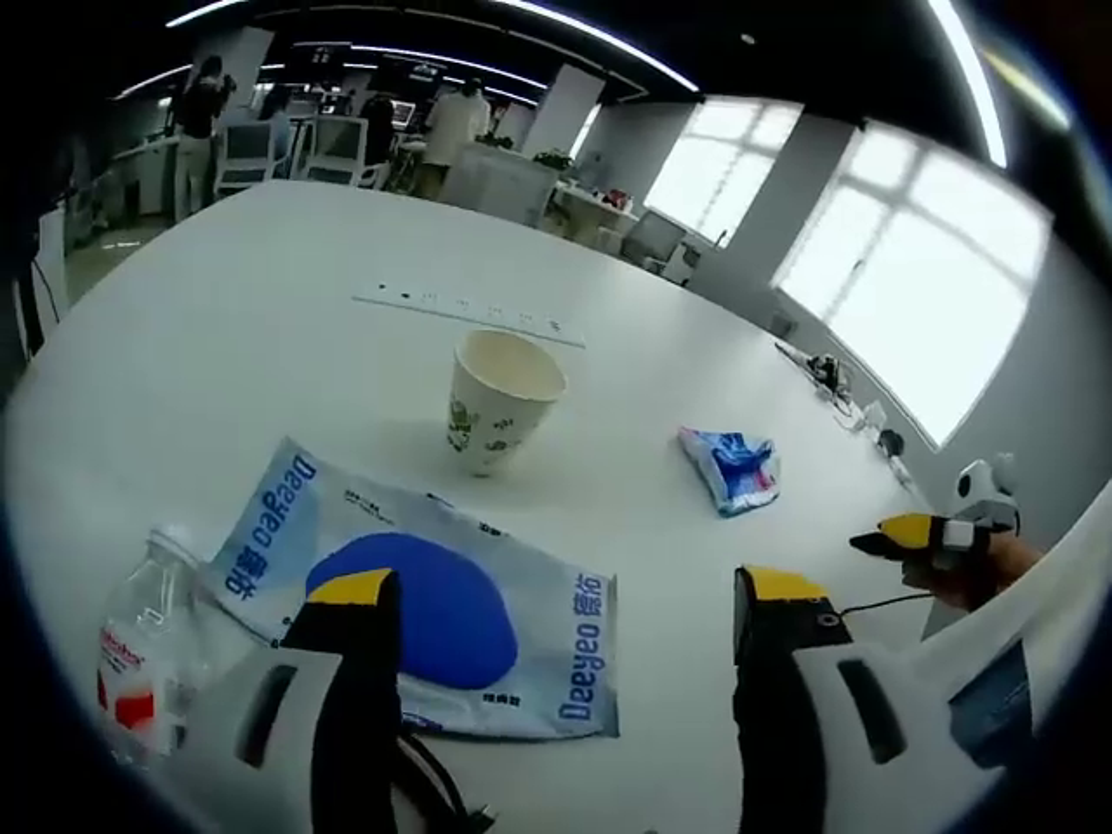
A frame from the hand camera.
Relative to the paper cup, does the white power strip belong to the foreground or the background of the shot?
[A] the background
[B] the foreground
A
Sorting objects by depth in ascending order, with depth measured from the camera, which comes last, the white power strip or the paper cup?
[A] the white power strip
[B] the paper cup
A
